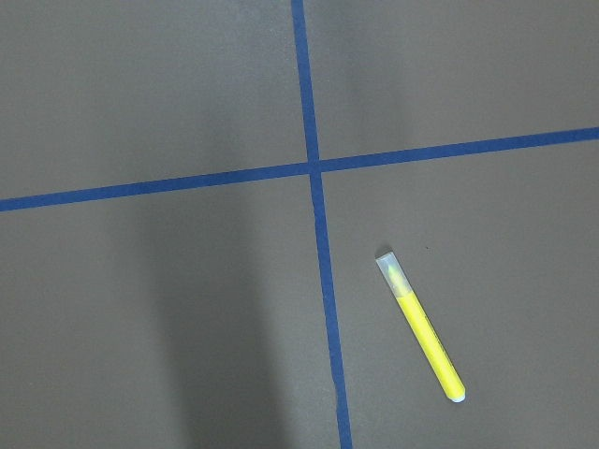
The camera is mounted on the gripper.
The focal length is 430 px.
Input: What depth does the camera see the point at (298, 214) at, in centimetres? Return JSON.
Output: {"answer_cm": 36.6}
Input: How far does the camera sit from the point at (274, 214), in centimetres? Return JSON.
Output: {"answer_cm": 36.6}
Input: How much distance separates the camera from the point at (218, 194), in centimetres? Return JSON.
Output: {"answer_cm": 36.8}
Input: Let me know whether the point at (520, 128) is farther from the camera than 20 centimetres. Return JSON.
Output: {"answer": true}
Input: So how far away from us is the point at (348, 136) in this picture, in centimetres? Return JSON.
Output: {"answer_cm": 36.3}
Input: Could you estimate how far the point at (104, 391) is from the camera, in centimetres? Return JSON.
Output: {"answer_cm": 37.5}
Input: I'd like to know the distance between the point at (520, 128) and the point at (298, 214). [centimetres] Return JSON.
Output: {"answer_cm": 19.8}
